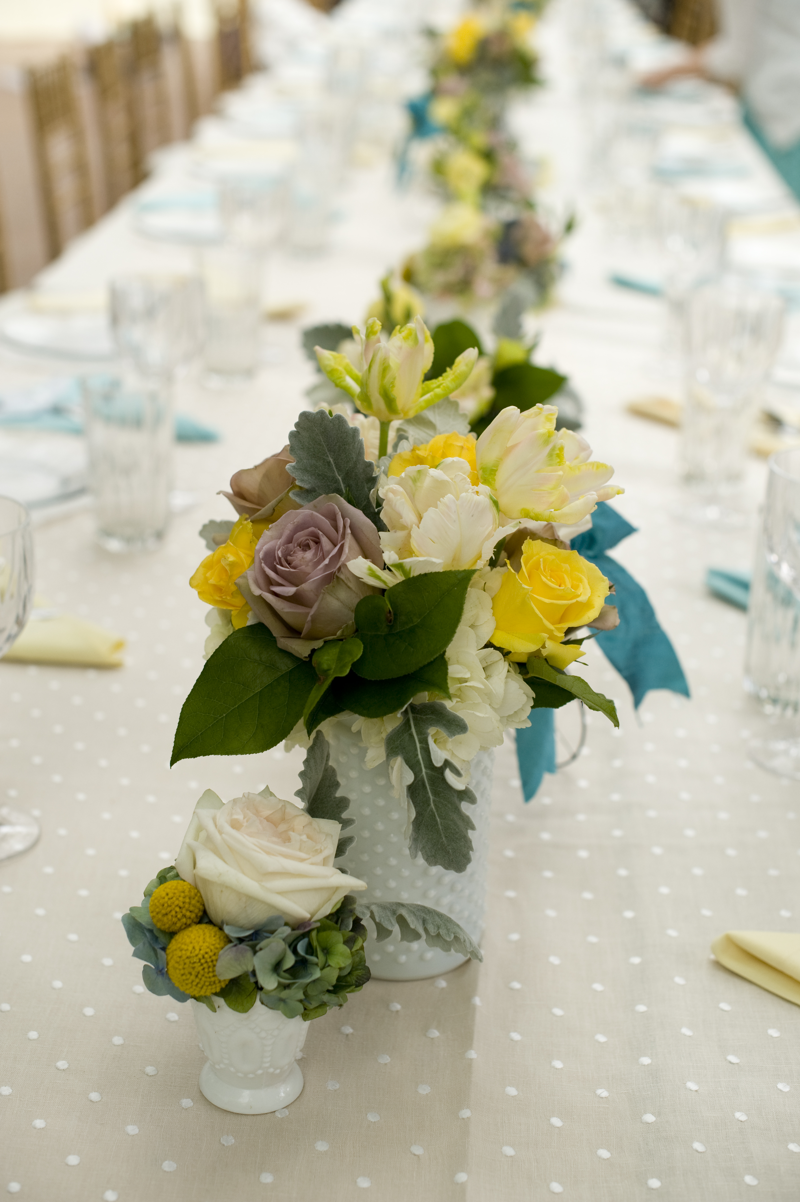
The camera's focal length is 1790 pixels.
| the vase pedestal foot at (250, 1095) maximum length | 1.5 inches |
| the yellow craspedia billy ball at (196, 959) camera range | 26.0 inches |
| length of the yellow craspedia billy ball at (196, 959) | 1.1 inches |
